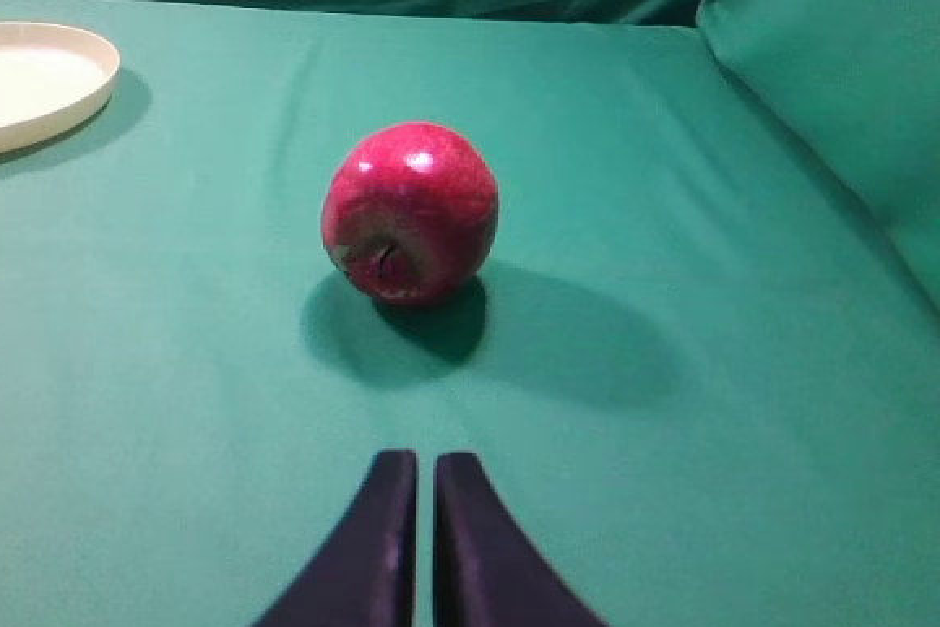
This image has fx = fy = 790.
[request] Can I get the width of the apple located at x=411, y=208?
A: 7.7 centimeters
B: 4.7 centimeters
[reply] A
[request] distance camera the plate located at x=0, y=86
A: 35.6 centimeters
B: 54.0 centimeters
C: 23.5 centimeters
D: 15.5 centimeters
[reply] B
